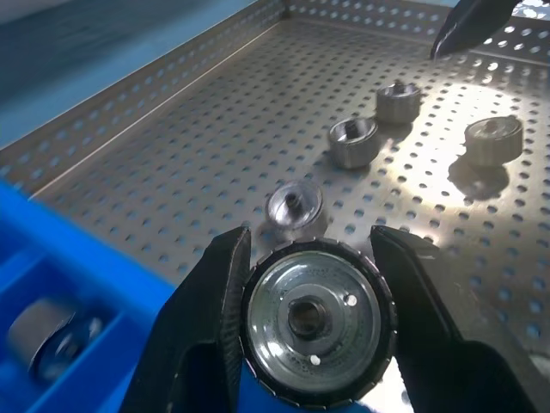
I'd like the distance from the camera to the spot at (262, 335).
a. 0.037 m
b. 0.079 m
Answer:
b.
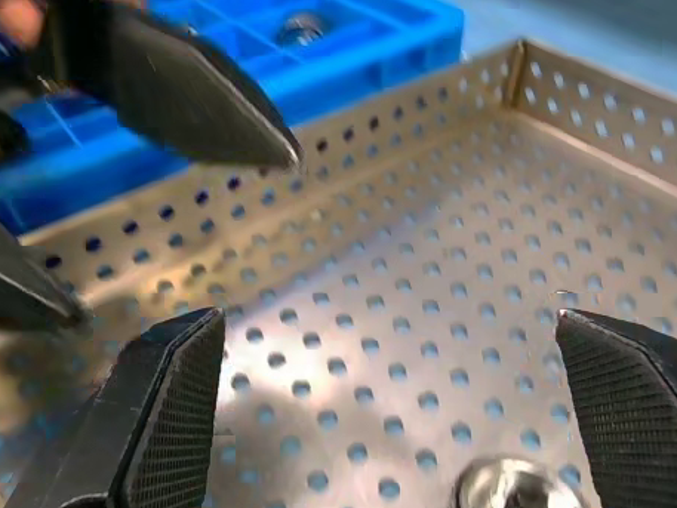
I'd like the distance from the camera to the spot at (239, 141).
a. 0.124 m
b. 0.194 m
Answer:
a.
